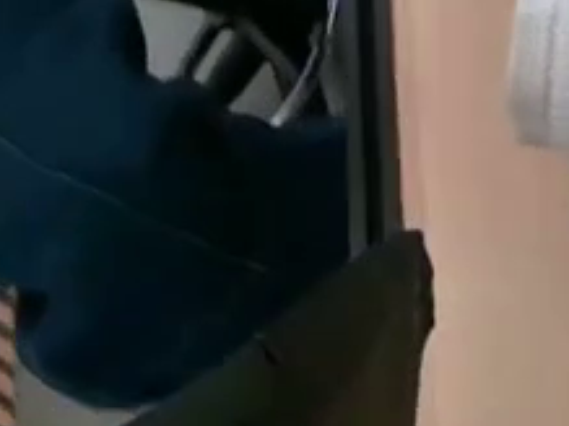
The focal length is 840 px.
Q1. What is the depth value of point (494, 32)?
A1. 205 mm.

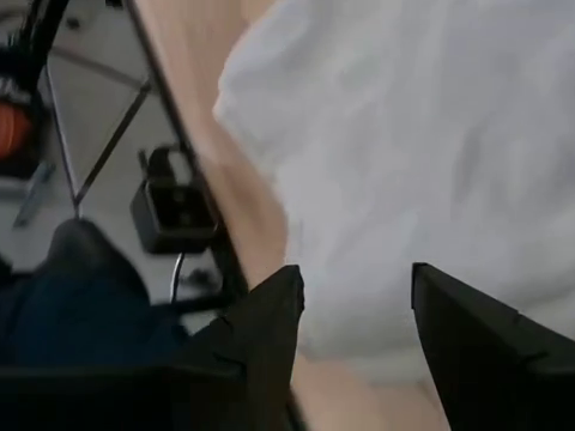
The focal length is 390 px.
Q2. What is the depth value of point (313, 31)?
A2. 234 mm.

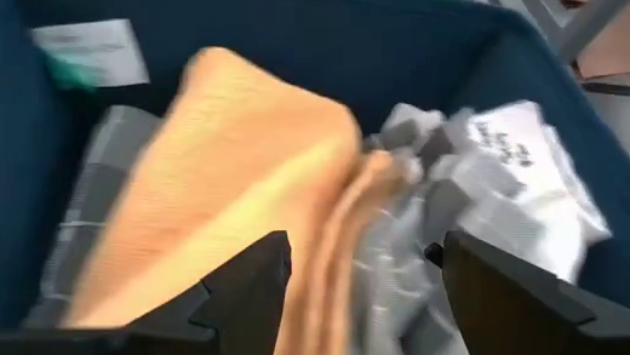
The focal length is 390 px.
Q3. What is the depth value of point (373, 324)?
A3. 145 mm.

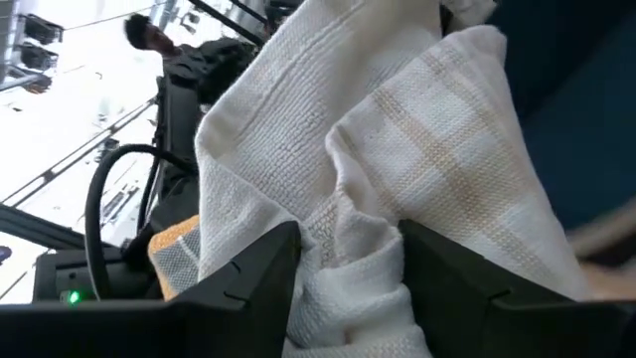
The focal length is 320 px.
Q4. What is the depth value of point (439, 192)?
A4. 100 mm.

